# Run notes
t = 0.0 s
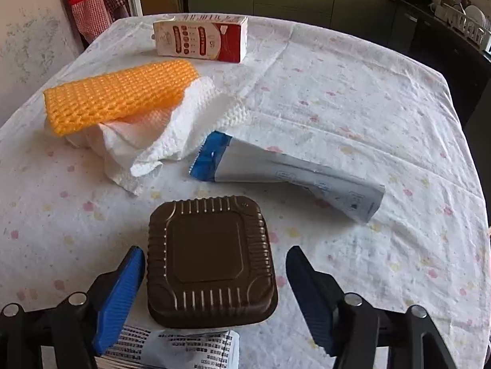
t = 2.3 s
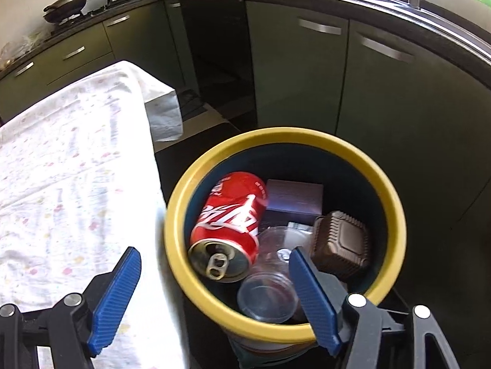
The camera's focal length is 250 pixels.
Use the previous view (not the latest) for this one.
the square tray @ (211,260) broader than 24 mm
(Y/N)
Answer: Y
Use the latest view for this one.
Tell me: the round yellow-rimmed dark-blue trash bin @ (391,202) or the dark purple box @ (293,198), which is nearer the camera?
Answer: round yellow-rimmed dark-blue trash bin
